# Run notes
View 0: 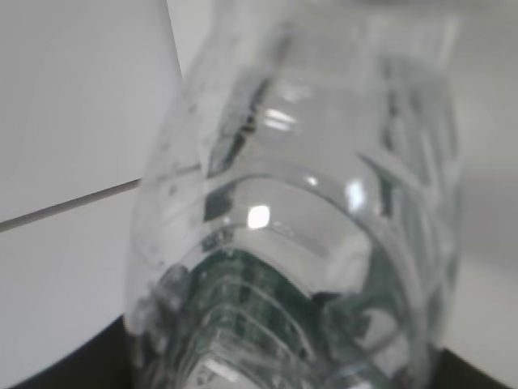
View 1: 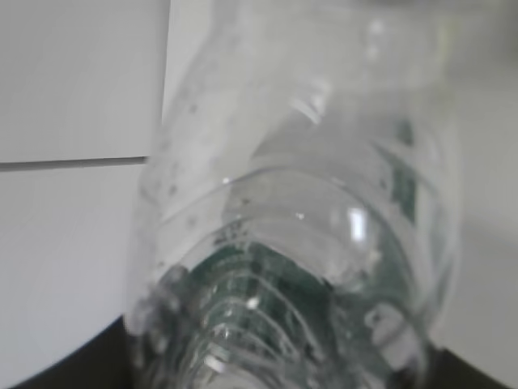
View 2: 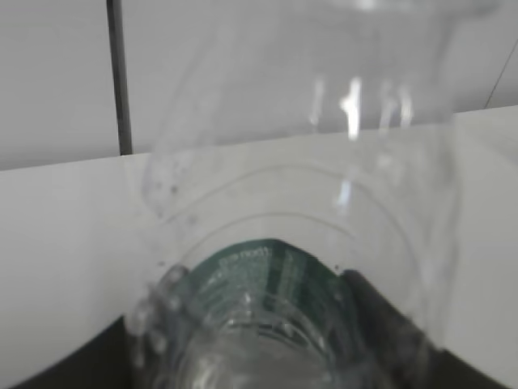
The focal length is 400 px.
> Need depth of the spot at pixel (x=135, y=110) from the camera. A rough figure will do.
approx. 27 cm
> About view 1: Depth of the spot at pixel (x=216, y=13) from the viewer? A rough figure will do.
approx. 33 cm
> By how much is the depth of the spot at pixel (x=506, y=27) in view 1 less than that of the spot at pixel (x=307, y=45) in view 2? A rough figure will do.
13 cm
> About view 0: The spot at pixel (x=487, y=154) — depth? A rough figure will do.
approx. 20 cm
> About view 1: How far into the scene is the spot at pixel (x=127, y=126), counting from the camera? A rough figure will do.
approx. 39 cm
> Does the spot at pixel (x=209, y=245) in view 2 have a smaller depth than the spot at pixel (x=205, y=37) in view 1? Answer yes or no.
yes
